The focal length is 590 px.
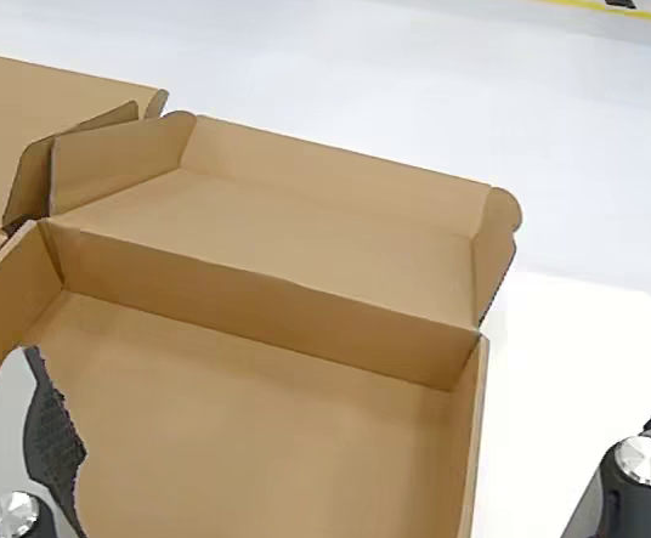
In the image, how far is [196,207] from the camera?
49.2cm

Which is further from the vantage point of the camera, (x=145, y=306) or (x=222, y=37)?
(x=222, y=37)

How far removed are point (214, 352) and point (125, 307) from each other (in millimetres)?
85

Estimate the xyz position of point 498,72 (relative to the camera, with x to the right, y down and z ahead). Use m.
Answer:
(0.569, -0.675, 1.960)

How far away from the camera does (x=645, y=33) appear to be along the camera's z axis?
90.50 inches

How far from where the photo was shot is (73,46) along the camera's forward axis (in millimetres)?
1927

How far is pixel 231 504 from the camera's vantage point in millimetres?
360

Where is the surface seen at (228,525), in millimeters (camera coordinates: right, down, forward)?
(-62, 155, 352)

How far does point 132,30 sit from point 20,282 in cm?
186.6

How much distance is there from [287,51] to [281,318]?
173.8cm

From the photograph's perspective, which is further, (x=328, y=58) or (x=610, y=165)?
(x=328, y=58)

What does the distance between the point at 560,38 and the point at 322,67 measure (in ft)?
3.27

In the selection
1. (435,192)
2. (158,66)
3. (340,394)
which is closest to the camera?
(340,394)

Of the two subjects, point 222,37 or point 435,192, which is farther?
point 222,37

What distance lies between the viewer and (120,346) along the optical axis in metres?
0.44

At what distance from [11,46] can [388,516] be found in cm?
205.2

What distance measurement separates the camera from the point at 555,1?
2460 millimetres

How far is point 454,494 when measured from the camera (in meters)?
0.31

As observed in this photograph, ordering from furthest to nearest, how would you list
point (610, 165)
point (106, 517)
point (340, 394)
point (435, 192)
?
point (610, 165)
point (435, 192)
point (340, 394)
point (106, 517)

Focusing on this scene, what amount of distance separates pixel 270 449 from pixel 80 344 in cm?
16.7

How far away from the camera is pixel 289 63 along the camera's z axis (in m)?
1.93

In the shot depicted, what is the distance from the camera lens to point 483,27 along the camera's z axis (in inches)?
87.93

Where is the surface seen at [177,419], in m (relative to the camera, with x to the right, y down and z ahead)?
(-0.104, 0.102, 0.402)
